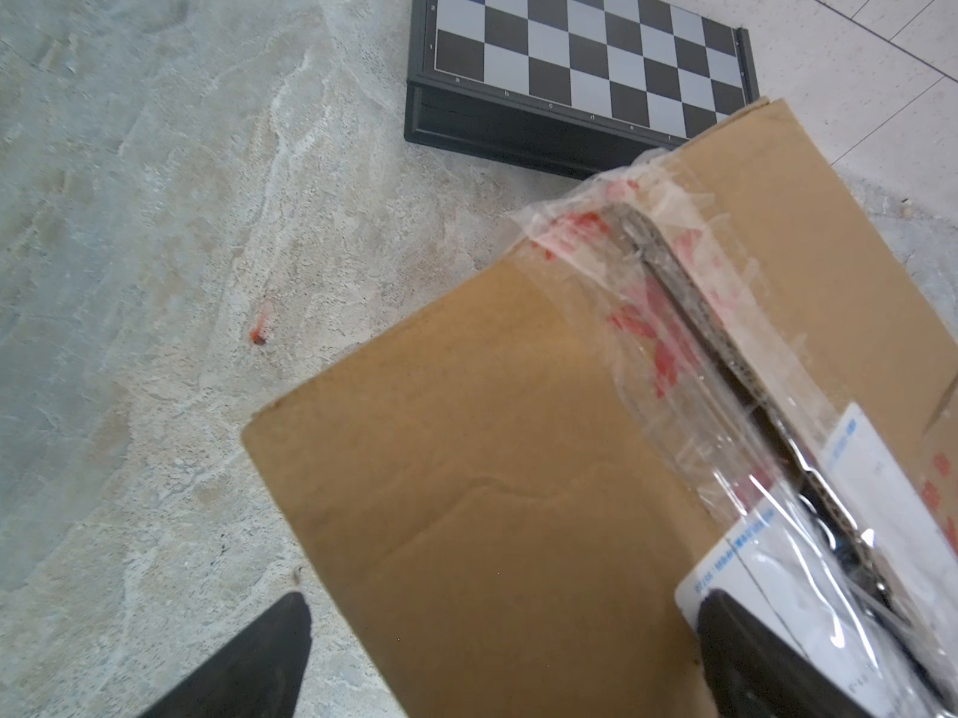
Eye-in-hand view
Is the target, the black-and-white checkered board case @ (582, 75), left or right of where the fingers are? right
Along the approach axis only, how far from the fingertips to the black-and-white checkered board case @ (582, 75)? 24.2 centimeters
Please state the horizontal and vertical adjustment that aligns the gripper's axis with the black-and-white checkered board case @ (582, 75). right 5.5 centimeters / up 13.6 centimeters
